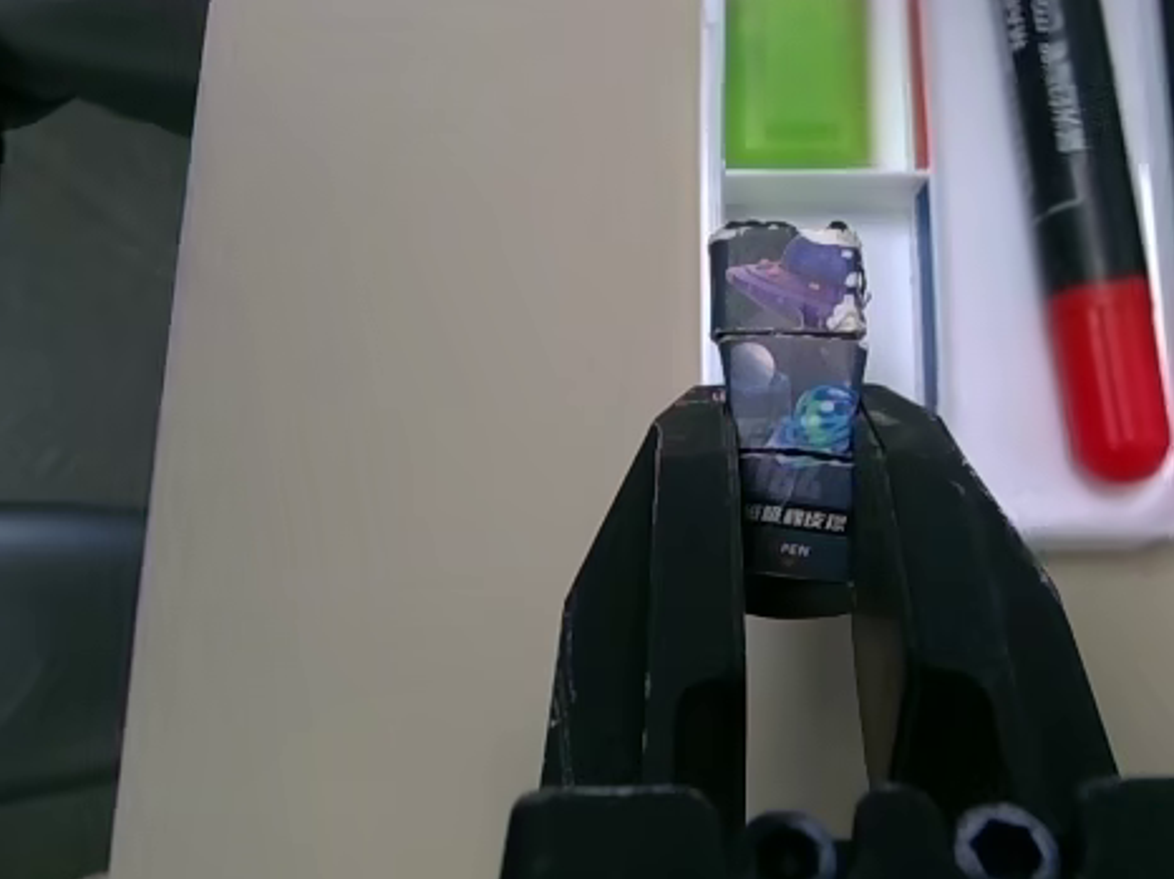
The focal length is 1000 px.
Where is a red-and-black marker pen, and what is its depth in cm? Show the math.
Location: (1087, 220)
Edge pixels: (1026, 150), (1123, 134)
Apparent size = sqrt((1123 - 1026)^2 + (150 - 134)^2) = 98 px
Real size: about 1.6 cm
Depth = focal length * real size / apparent size = 1000 * 1.6 / 98 = 16.3 cm
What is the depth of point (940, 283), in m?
0.17
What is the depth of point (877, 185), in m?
0.17
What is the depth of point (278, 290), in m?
0.18
